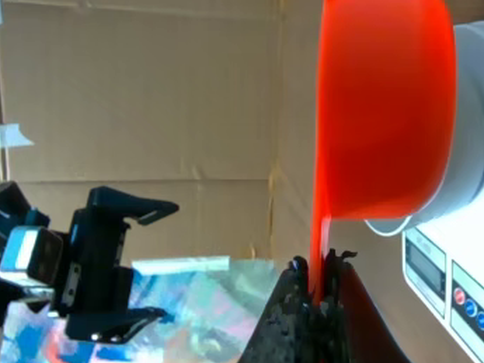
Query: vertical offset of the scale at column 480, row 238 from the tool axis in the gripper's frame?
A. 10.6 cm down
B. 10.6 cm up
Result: A. 10.6 cm down
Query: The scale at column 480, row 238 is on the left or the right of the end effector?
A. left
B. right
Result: B. right
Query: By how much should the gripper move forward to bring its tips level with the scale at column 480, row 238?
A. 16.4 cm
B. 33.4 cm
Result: A. 16.4 cm
